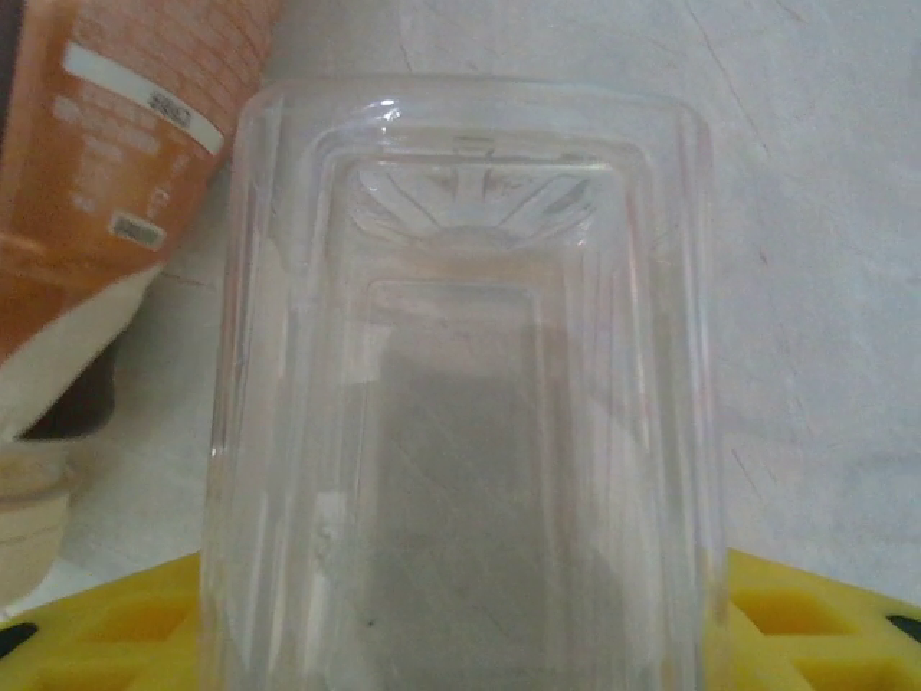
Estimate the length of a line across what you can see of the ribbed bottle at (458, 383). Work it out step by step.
Physical size ~ 9.7 cm
Edges: (219, 383), (711, 383)
Size in pixels = 711 - 219 = 492 px
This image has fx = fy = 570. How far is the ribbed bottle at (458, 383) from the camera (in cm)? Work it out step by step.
Depth = focal length * physical size / size in pixels = 570 * 9.7 / 492 = 11.2 cm
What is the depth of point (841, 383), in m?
0.114
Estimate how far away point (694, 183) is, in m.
0.119
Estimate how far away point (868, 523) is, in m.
0.110
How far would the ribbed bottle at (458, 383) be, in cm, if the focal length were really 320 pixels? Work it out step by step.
Depth = focal length * physical size / size in pixels = 320 * 9.7 / 492 = 6.3 cm
